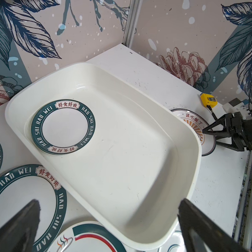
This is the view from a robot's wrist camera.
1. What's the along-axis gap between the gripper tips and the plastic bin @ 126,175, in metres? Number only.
0.223
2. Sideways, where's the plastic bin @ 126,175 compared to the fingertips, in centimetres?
4.9 to the right
